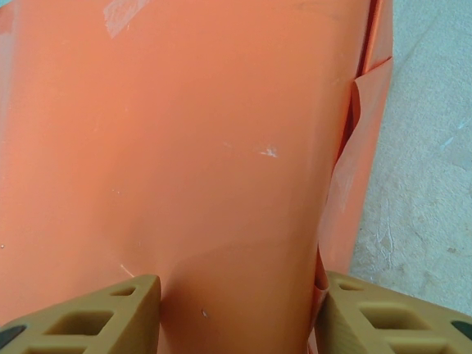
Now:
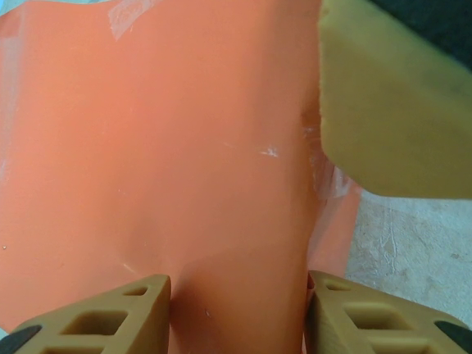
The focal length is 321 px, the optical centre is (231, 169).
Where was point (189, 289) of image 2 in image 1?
[183, 289]
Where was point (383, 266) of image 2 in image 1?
[379, 261]
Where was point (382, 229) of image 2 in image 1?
[378, 224]
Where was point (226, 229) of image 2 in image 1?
[220, 225]
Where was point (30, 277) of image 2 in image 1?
[25, 275]
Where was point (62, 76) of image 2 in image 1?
[55, 73]
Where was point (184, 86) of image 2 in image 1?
[177, 81]
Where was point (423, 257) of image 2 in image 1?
[420, 252]
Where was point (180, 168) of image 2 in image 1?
[174, 164]
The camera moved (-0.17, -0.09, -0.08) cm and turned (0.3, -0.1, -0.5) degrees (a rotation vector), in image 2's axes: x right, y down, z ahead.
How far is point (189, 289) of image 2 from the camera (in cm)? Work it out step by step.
In image 1: (183, 289)
Lens distortion: small
With the camera's turn undone = (183, 289) rotated by (-0.3, 0.1, 0.5) degrees = (182, 290)
Parallax in x = 182 - 189 = -7 px, too small to triangulate
Depth by eye ~ 8.7 cm
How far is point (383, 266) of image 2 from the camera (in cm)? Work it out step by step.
In image 1: (379, 261)
Lens distortion: small
With the camera's turn undone = (379, 261) rotated by (-0.3, 0.1, 0.5) degrees = (379, 264)
Parallax in x = 379 - 383 = -4 px, too small to triangulate
Depth by eye ~ 13.0 cm
